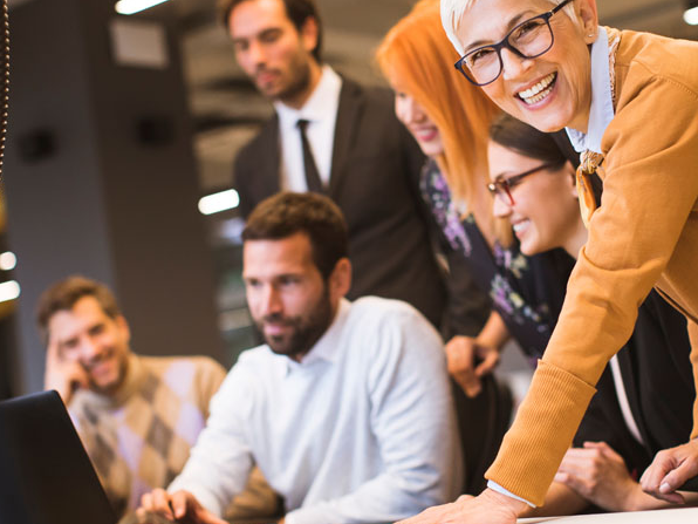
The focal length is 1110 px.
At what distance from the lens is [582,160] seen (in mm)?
1550

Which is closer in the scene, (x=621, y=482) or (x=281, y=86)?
(x=621, y=482)

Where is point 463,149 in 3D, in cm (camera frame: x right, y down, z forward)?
(24, -24, 234)

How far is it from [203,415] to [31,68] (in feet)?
14.0

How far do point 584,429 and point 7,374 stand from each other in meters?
16.0

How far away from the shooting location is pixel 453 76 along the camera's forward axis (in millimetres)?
2316

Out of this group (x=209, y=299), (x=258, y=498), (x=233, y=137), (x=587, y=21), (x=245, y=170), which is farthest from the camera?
(x=233, y=137)

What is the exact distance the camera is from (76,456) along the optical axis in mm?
1446

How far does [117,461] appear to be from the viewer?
132 inches

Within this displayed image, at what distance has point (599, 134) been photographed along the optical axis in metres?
1.48

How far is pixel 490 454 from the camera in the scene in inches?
90.6

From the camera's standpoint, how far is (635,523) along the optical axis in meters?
1.06

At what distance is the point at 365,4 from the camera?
9179 millimetres

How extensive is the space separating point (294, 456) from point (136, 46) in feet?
16.7

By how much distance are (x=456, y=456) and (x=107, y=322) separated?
1532 mm

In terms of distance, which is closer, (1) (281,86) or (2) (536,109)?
(2) (536,109)

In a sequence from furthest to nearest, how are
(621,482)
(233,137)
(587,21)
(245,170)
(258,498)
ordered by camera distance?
(233,137) → (245,170) → (258,498) → (621,482) → (587,21)

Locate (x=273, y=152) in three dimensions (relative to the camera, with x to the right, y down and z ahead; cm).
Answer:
(-22, -32, 328)

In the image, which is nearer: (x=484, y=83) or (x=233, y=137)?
(x=484, y=83)

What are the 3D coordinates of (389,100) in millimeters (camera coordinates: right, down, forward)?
(114, -456, 3118)

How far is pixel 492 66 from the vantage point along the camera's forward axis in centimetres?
148

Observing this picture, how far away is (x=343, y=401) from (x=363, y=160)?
87 centimetres

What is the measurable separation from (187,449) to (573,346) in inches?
86.8
